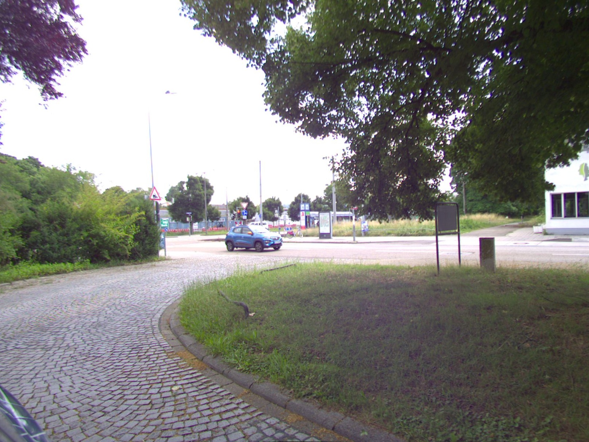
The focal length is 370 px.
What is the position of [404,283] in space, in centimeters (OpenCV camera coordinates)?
(253, 139, 839)

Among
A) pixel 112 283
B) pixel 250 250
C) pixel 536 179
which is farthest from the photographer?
pixel 250 250

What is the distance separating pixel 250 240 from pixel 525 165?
14.9 m

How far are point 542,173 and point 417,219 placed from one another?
2.76 meters

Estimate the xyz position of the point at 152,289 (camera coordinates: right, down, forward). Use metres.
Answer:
(-4.03, 1.90, 10.55)

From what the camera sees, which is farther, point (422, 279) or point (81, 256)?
point (81, 256)

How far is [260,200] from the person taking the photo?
53652 mm

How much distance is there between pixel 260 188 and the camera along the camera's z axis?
2115 inches

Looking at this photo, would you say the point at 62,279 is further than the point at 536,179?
Yes

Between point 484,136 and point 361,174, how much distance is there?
289cm

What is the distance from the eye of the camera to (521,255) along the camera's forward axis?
1462 centimetres

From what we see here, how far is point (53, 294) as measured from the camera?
10.3m

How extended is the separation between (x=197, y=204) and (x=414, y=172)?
216 ft

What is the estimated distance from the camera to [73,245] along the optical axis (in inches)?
582

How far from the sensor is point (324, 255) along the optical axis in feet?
63.4

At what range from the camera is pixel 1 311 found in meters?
7.97

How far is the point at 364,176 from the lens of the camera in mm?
8733

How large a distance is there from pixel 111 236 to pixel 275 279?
863 cm

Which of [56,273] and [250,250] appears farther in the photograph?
[250,250]

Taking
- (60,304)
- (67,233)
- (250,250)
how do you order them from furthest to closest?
1. (250,250)
2. (67,233)
3. (60,304)

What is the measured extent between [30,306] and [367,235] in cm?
2699

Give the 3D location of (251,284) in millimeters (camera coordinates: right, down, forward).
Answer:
(-1109, 1587, 9540)

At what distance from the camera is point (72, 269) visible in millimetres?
14692
